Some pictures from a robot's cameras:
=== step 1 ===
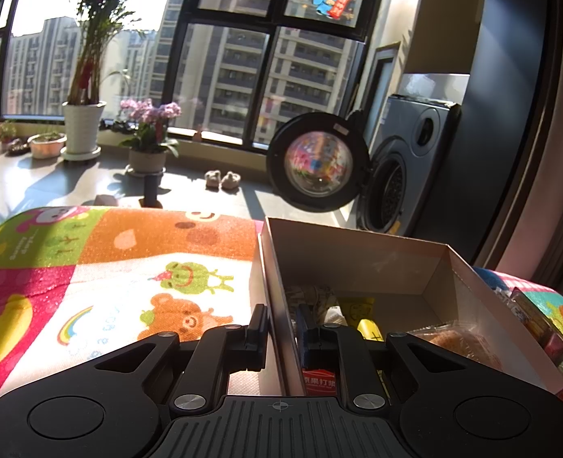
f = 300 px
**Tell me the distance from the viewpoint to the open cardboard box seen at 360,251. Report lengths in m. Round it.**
0.27 metres from the camera.

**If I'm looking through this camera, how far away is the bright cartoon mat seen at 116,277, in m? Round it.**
Maybe 0.26 metres.

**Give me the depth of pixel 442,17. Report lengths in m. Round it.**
Pixel 442,17 sits about 1.10 metres away.

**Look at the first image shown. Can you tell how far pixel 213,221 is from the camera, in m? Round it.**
0.36 metres or so.

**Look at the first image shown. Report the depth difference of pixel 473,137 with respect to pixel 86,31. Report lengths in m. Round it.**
Around -0.74 metres, I think.

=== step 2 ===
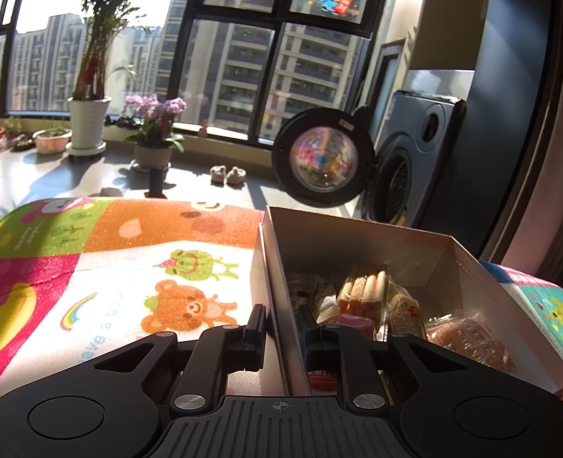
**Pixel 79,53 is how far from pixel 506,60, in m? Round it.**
Approximately 2.85 metres.

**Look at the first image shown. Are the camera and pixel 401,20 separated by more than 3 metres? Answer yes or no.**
no

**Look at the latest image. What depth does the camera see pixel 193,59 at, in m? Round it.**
Around 1.98 metres.

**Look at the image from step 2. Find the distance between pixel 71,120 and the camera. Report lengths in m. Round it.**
Pixel 71,120 sits about 1.66 metres away.

